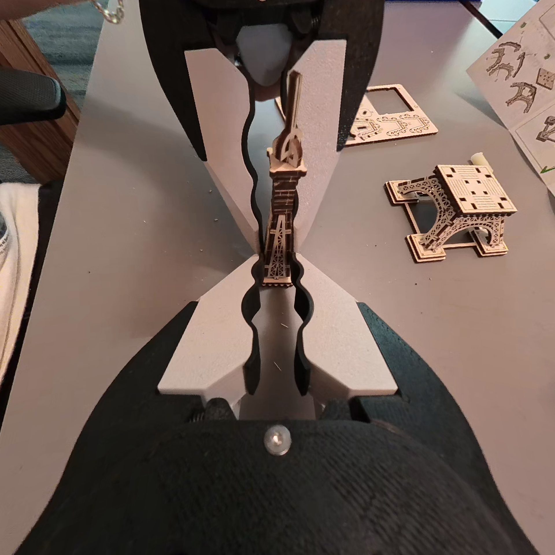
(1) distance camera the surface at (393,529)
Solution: Approximately 39 millimetres
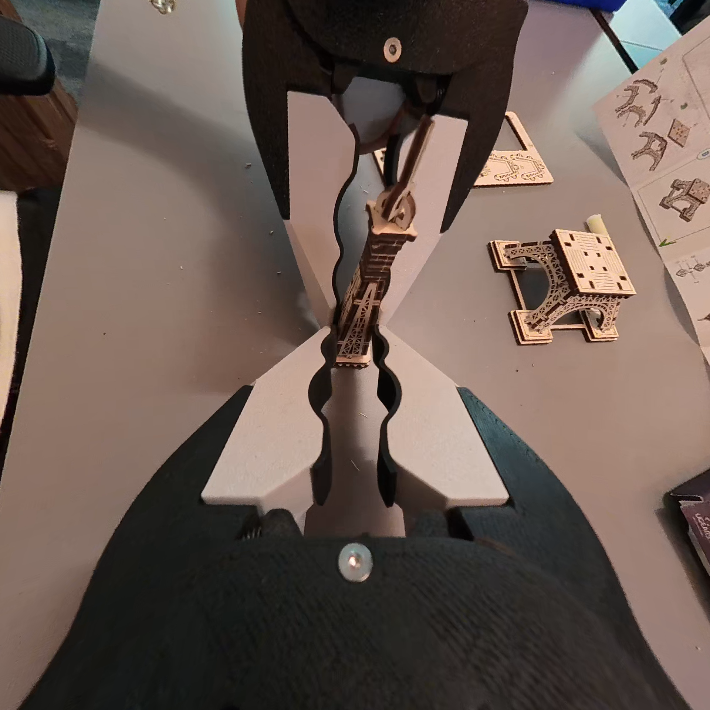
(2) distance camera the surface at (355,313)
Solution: Approximately 132 millimetres
